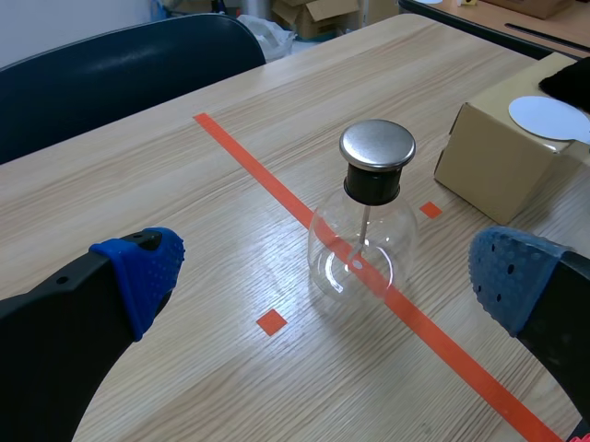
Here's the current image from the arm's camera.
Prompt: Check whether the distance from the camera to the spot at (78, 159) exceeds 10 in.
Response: yes

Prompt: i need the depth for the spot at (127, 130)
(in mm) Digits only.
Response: 497

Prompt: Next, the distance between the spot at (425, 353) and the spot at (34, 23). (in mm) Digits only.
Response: 1844

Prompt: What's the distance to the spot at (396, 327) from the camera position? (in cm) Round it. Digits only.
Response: 32

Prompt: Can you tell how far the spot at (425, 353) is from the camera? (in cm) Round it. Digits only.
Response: 30

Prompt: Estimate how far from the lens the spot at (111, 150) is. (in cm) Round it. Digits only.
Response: 47

